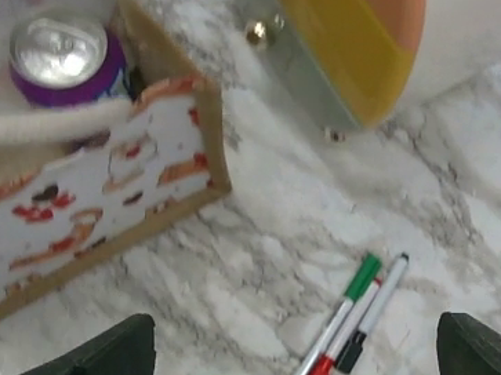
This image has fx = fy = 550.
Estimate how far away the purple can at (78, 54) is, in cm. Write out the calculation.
Actual size ≈ 6.2 cm
Edges: (10, 64), (122, 48)
Size in the image = sqrt((122 - 10)^2 + (64 - 48)^2) = 113 px
Depth = focal length * actual size / size in the image = 550 * 6.2 / 113 = 30.2 cm
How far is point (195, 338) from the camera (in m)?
0.40
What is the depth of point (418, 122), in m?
0.46
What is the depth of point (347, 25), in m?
0.30
